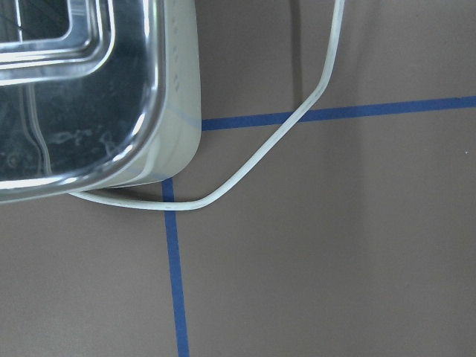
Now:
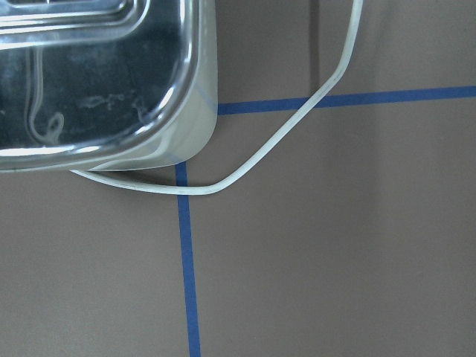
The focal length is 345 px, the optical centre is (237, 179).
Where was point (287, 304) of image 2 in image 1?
[275, 317]
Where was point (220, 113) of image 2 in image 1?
[204, 129]
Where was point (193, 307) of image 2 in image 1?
[181, 321]
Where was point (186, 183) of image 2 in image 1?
[173, 198]
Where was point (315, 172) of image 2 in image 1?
[300, 186]
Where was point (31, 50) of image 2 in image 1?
[1, 87]
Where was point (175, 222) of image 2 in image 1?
[162, 237]
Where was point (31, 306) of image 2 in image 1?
[22, 323]
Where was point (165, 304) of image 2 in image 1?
[154, 319]
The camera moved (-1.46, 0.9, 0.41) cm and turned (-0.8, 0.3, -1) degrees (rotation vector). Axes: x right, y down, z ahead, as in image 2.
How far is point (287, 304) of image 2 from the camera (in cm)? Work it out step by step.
Match in image 1: (275, 317)
Lens distortion: small
Corrected for the turn = (275, 317) rotated by (0.8, -0.3, 1) degrees = (271, 312)
Shift in x = 271 − 287 = -16 px
Pixels from centre = 271 − 237 = 34 px
Depth = (focal length × move right − pixels from centre × move ahead) / shift = (345 × (-1.46) − 34 × 0.41) / (-16) = (-503.7 − 13.94) / (-16) = -517.64 / (-16) = 32.4 cm
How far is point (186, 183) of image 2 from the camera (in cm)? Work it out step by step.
Match in image 1: (173, 198)
Lens distortion: small
Corrected for the turn = (173, 198) rotated by (0.8, -0.3, 1) degrees = (171, 192)
Shift in x = 171 − 186 = -15 px
Pixels from centre = 171 − 237 = -66 px
Depth = (focal length × move right − pixels from centre × move ahead) / shift = (345 × (-1.46) − (-66) × 0.41) / (-15) = (-503.7 − (-27.06)) / (-15) = -476.64 / (-15) = 31.8 cm
